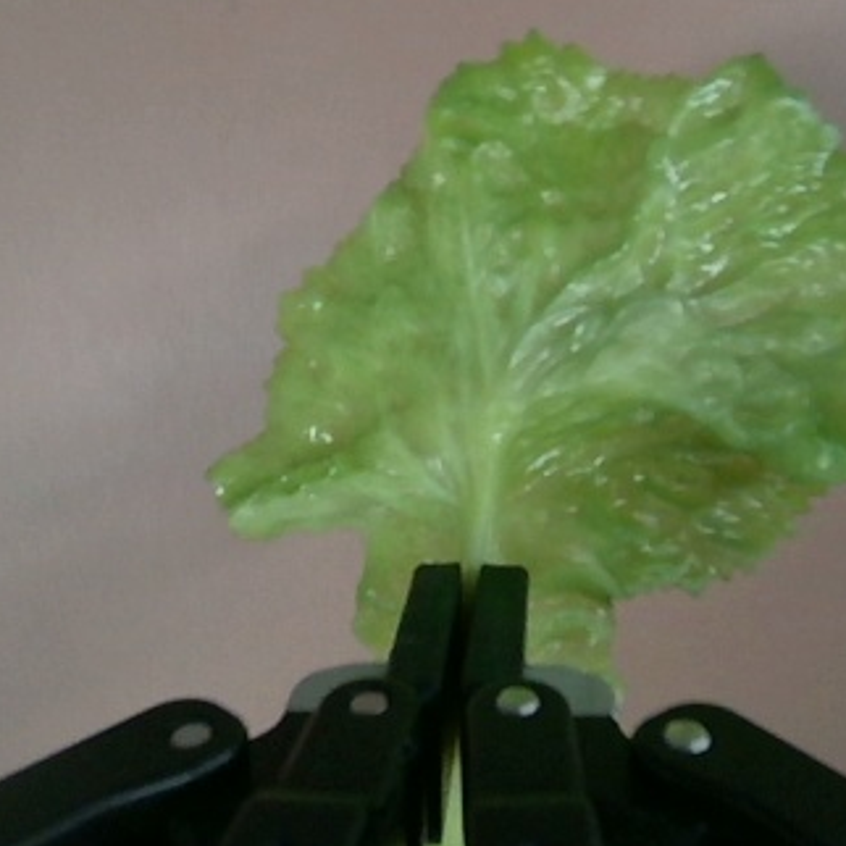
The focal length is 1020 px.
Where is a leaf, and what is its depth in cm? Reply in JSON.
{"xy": [602, 345], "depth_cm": 17.7}
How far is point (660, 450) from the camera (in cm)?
17.7
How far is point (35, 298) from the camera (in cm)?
40.1
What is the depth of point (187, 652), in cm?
41.2
